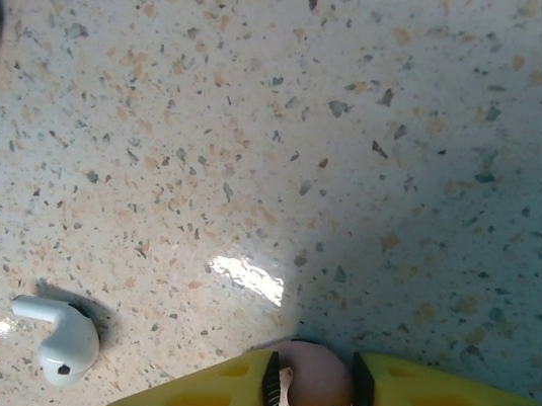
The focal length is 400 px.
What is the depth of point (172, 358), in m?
0.111
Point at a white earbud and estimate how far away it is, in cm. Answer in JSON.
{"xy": [62, 338], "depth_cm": 10.8}
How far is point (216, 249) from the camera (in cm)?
9.8
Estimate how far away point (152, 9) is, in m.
0.091
